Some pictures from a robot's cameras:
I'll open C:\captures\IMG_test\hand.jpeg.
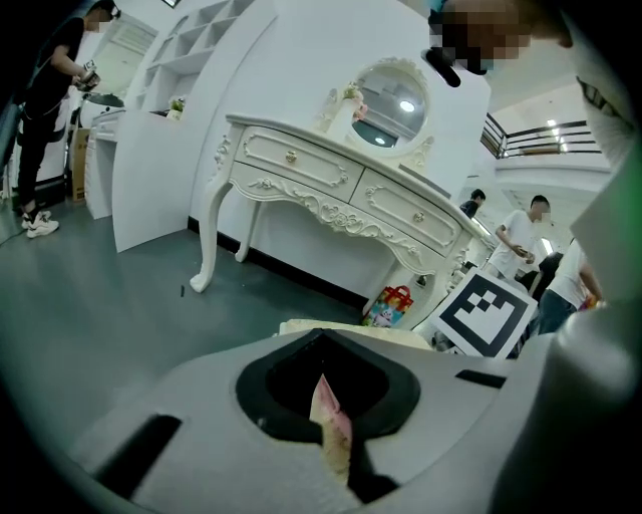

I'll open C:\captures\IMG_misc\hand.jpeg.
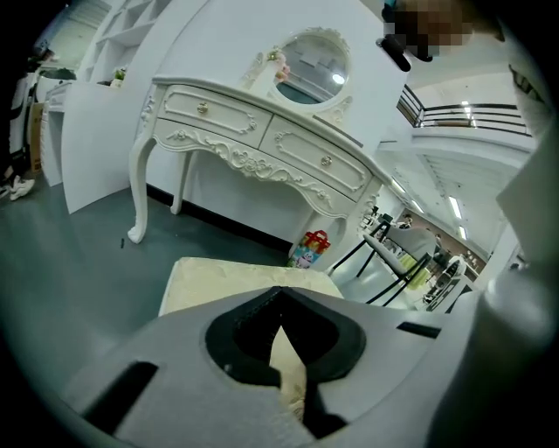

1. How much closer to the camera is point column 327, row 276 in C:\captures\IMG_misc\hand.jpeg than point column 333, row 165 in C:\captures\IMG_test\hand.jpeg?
8.6 cm
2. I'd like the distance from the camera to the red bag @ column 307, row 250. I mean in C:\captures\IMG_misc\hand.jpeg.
80.5 cm
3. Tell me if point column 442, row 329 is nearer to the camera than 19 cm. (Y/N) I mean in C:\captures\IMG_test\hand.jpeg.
Y
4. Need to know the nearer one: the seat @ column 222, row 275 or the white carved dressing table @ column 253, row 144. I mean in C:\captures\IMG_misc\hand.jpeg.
the seat
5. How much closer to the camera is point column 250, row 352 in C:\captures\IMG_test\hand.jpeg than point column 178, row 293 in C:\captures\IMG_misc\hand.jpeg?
6.3 cm
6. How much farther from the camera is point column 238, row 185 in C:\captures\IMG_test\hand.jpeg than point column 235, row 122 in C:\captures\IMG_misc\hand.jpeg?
9.1 cm
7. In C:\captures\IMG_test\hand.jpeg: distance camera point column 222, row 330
50.6 cm
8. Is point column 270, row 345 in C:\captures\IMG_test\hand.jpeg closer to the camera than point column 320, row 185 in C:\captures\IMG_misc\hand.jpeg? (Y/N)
Y
